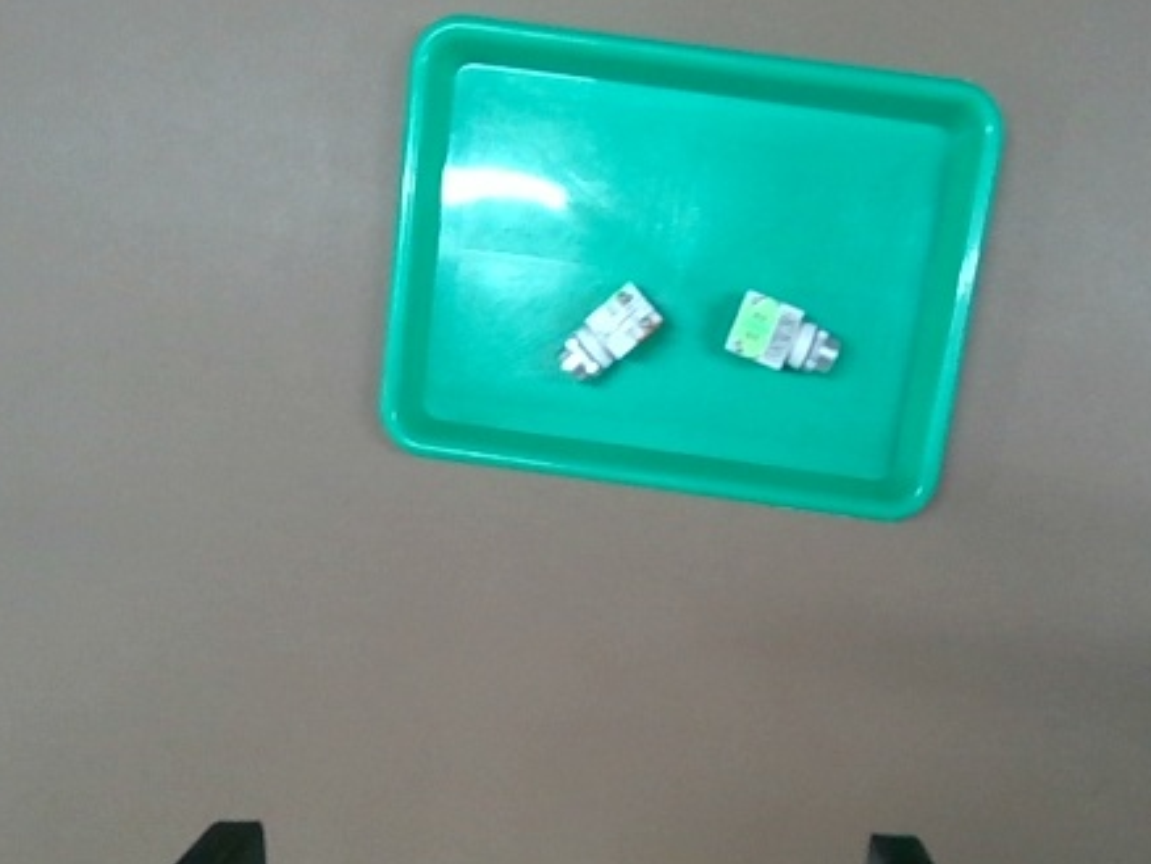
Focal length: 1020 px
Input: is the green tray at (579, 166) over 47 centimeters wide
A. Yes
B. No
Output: B
